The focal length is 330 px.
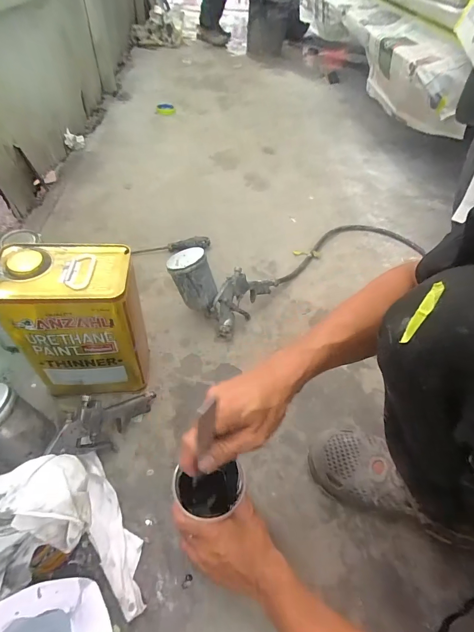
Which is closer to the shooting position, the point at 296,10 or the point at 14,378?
the point at 14,378

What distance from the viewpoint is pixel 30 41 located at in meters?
0.968

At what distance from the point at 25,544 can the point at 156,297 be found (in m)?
0.515

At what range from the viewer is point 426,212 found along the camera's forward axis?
1069 millimetres

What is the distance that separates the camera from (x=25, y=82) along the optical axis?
1070 mm

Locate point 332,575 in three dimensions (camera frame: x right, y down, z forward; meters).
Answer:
(0.129, 0.354, 0.442)

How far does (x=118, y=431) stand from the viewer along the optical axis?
522 millimetres

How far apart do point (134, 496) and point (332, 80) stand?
220.8cm

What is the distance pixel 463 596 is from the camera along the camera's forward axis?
45.2 cm

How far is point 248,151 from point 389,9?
0.754m

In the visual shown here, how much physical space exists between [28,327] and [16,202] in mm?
683

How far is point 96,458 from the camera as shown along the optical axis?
0.482 metres

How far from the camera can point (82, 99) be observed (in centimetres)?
138.5

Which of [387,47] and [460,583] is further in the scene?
[387,47]

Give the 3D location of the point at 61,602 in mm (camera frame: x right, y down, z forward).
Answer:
(-164, 268, 304)

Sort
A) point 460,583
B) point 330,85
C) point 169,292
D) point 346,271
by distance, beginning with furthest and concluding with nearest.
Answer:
point 330,85 → point 346,271 → point 169,292 → point 460,583

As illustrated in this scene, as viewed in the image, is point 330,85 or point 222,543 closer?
point 222,543

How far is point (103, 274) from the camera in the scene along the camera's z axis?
1.405ft

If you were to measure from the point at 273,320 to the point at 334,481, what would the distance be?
0.346m

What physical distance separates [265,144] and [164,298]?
0.912 m

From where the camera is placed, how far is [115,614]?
0.389 m

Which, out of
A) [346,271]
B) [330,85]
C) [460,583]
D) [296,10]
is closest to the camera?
[460,583]

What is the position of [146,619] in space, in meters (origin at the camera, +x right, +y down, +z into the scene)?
(-0.109, 0.364, 0.390)
